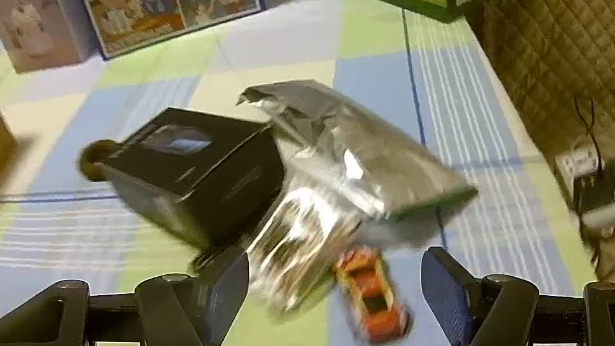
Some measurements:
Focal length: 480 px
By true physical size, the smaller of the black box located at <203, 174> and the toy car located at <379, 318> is the toy car.
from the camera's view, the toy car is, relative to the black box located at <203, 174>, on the right.
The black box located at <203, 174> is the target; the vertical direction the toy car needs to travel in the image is up.
